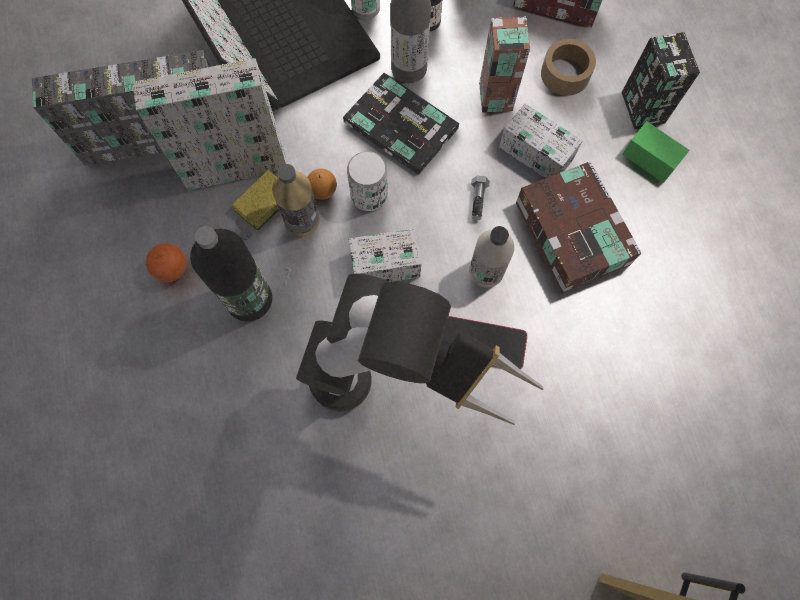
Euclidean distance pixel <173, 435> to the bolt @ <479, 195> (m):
0.72
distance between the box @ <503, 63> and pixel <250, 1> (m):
0.59
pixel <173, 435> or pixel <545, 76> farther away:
pixel <545, 76>
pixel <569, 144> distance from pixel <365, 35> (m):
0.50
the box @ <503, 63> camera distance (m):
1.27
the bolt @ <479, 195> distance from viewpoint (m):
1.35
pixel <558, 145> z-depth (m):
1.32
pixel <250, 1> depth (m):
1.49
